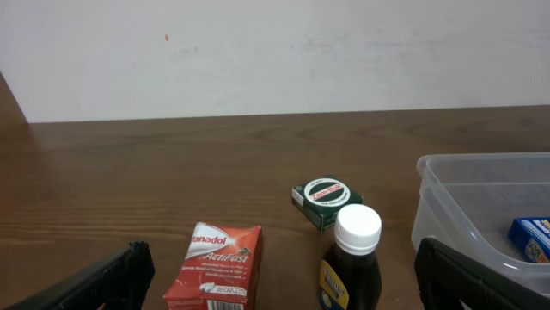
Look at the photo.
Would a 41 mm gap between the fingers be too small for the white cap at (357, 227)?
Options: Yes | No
No
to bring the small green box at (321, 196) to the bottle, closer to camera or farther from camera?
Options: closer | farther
closer
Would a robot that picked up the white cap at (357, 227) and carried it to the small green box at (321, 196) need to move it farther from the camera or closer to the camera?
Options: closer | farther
farther
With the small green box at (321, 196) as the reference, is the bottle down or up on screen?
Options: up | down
down
